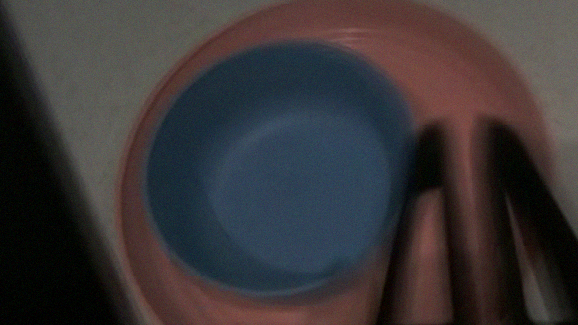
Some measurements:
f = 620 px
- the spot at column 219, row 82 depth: 309 millimeters
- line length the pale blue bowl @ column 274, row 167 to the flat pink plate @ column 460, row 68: 110 millimeters
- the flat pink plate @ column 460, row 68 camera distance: 316 millimeters
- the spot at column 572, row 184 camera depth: 279 millimeters
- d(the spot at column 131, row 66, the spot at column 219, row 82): 73 millimeters
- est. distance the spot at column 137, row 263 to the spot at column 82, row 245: 29 millimeters
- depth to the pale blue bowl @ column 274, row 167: 310 millimeters
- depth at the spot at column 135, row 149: 336 millimeters
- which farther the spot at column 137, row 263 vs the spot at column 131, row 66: the spot at column 131, row 66
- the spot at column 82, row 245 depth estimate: 318 millimeters
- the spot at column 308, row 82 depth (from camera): 311 millimeters
